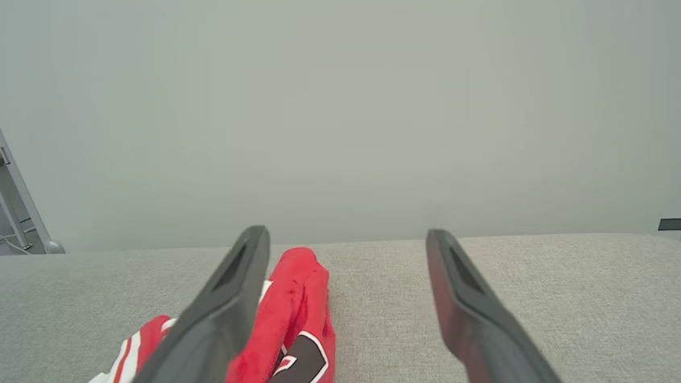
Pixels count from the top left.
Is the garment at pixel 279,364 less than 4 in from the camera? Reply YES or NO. NO
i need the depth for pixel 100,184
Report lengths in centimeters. 75.4 cm
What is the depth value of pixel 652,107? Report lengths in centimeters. 53.2 cm
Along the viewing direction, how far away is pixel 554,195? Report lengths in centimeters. 60.5 cm
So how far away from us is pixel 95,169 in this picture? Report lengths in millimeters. 741 mm
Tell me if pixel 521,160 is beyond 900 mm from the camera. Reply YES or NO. NO
